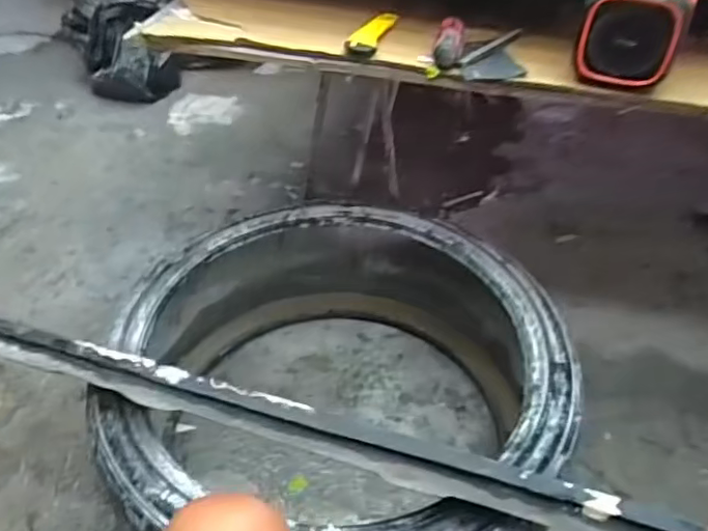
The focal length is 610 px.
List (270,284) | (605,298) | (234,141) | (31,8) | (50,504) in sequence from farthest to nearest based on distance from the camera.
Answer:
(31,8)
(234,141)
(605,298)
(270,284)
(50,504)

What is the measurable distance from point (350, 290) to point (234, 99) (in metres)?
0.923

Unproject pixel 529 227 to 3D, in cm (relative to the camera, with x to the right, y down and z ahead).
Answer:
(40.2, -8.7, 140.8)

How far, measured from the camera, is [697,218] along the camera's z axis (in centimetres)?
130.1

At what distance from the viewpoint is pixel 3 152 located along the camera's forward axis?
155.6cm

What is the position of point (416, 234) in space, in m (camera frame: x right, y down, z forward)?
(0.099, -0.049, 0.976)

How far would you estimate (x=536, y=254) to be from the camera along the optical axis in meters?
1.402

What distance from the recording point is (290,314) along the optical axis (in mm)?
1119

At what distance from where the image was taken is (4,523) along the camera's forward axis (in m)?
0.841

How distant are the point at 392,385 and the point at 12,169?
1123 mm

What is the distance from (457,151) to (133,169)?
2.669 ft

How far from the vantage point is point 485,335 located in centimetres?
105.1

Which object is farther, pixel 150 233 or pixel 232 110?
pixel 232 110

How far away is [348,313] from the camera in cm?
113.0

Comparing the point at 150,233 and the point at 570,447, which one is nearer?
the point at 570,447

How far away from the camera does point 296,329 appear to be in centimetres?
112.7

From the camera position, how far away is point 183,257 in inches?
35.62

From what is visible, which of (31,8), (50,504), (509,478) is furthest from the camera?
(31,8)

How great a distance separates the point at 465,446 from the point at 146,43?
0.734m

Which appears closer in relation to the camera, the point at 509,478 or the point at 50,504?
the point at 509,478

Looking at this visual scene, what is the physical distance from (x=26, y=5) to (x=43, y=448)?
84.82 inches

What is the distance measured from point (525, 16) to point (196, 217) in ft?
2.631

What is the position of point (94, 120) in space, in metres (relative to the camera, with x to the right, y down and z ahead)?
(-0.720, -0.402, 1.659)
